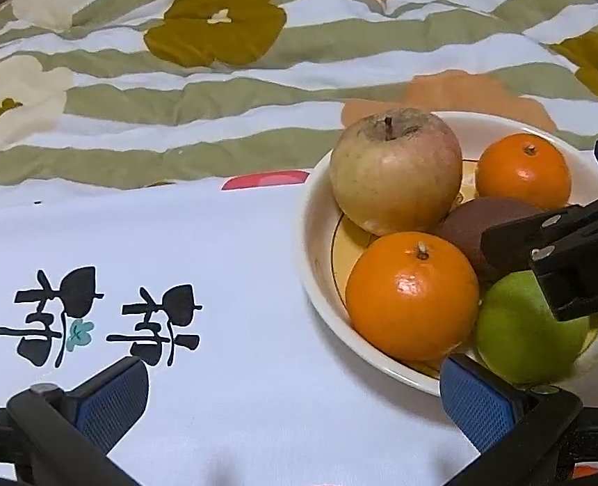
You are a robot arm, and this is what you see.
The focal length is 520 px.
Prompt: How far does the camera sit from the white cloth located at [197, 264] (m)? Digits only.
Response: 0.301

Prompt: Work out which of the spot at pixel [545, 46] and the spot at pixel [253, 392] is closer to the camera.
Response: spot at pixel [253, 392]

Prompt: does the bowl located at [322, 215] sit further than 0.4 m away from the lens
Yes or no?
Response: no

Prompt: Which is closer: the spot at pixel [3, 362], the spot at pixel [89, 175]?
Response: spot at pixel [3, 362]

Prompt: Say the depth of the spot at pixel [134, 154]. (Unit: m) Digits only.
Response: 0.683

